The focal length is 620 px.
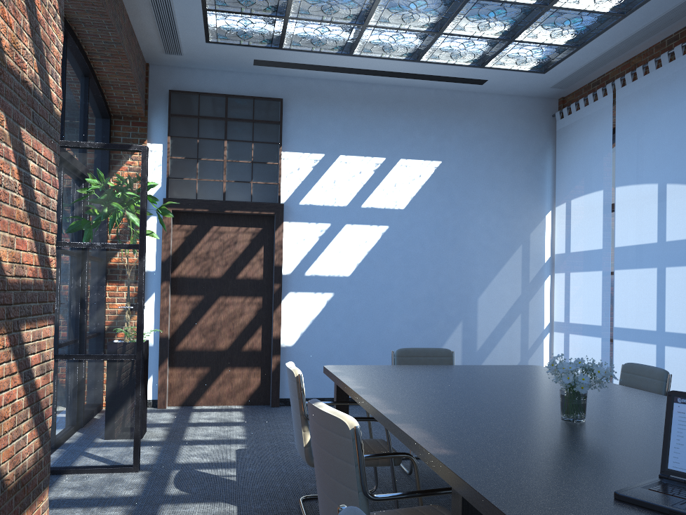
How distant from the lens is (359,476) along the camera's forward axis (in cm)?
220

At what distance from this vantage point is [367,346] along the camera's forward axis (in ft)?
25.1

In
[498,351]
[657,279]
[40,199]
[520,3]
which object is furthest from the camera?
[498,351]

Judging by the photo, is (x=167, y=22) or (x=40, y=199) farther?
(x=167, y=22)

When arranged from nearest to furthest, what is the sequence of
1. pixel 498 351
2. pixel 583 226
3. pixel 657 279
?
pixel 657 279
pixel 583 226
pixel 498 351

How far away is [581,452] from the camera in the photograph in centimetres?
224

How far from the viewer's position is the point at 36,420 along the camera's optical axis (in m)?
3.31

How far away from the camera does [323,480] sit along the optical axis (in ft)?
8.16

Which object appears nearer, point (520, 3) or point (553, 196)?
point (520, 3)

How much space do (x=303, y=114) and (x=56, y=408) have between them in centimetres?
453

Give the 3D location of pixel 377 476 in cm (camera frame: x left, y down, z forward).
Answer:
(-24, 149, 417)

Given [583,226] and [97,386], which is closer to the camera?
[97,386]

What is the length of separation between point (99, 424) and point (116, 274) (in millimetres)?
1128

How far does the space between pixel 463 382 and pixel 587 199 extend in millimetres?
4256

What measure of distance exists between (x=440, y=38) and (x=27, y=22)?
4387 mm

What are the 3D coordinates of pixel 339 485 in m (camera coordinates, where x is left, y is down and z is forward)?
(0.01, 0.86, 2.32)

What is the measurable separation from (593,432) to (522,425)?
0.29 meters

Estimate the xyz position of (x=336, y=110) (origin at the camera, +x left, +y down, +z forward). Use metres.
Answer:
(0.08, -1.81, 7.75)

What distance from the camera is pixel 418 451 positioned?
2310mm

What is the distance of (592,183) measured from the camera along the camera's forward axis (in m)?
7.28

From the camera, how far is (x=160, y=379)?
281 inches

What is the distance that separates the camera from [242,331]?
746 cm

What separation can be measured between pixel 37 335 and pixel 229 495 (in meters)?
1.67
